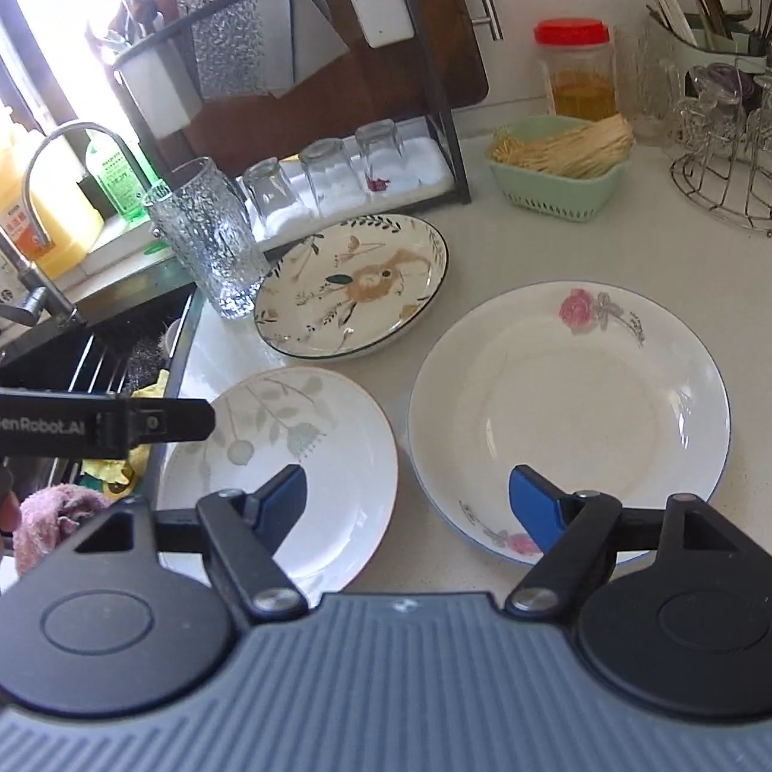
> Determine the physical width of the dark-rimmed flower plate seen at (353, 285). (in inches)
7.0 inches
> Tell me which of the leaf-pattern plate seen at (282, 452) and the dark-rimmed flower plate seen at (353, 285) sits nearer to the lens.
the leaf-pattern plate
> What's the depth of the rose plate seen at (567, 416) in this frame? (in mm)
271 millimetres
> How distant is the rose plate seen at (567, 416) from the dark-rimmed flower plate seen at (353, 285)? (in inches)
8.9 inches
